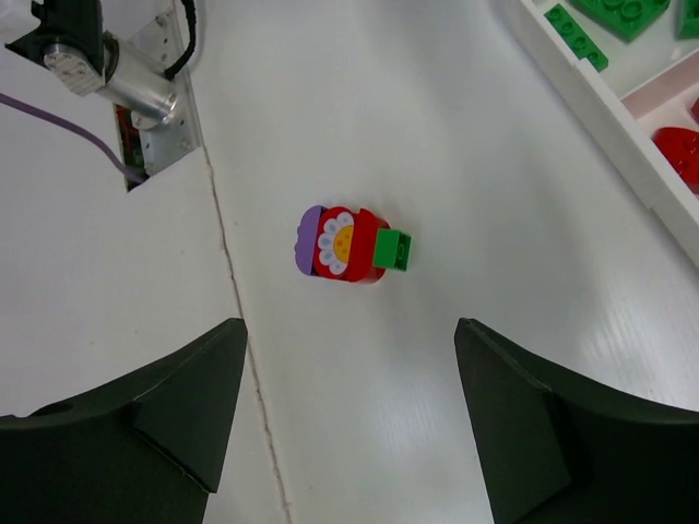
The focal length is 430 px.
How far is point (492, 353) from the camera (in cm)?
11.2
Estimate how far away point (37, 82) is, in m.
0.660
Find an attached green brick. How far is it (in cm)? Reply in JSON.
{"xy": [581, 44], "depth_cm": 31.6}
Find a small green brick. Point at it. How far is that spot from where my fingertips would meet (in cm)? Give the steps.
Where the fingertips would meet: pixel (349, 329), depth ≈ 14.9 cm
Small green brick: pixel (391, 253), depth ≈ 34.6 cm
Forward = object depth − fingertip depth = 34.6 − 14.9 = 19.7 cm
Right of the fingertips ≈ 3.0 cm
Down from the fingertips ≈ -3.2 cm
Straight-line distance = √(forward² + right² + down²) = √(19.7² + 3.0² + (-3.2)²) = 20.2 cm
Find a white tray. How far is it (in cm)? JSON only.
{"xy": [647, 92], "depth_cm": 26.5}
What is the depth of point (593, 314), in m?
0.306
